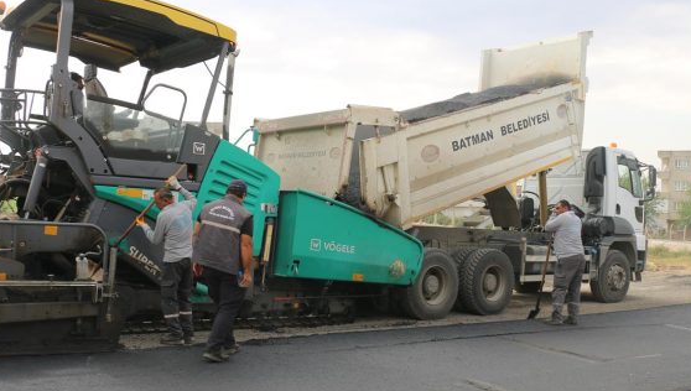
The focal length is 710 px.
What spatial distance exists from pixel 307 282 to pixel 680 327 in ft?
15.7

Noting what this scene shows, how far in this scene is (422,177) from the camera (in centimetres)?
868

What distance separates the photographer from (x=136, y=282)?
22.0 feet

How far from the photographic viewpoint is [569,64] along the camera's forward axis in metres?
10.4

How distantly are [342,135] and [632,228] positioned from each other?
618 centimetres

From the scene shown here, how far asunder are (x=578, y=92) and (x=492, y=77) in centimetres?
161

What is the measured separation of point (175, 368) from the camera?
5.47m

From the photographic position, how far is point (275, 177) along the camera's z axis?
23.8 feet

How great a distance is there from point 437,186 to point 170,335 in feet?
12.9

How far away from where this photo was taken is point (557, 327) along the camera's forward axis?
8.49 metres

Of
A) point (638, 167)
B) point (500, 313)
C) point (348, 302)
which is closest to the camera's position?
point (348, 302)

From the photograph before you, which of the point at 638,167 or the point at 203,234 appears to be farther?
the point at 638,167

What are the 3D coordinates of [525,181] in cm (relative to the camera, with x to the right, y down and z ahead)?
(306, -24, 1191)

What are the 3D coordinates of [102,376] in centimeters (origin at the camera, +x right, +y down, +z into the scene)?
(-174, 130, 509)

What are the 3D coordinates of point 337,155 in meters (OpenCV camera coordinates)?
(-0.09, -0.47, 8.35)

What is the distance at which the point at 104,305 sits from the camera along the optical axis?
5.80 meters

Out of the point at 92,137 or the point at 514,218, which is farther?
the point at 514,218

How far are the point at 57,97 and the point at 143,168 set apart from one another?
0.97 m

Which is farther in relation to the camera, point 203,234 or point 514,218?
point 514,218

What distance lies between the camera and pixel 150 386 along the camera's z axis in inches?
194

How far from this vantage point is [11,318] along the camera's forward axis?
5389 millimetres

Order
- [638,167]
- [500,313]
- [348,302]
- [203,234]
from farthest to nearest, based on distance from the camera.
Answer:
[638,167], [500,313], [348,302], [203,234]

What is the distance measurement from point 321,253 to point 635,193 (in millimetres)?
7072
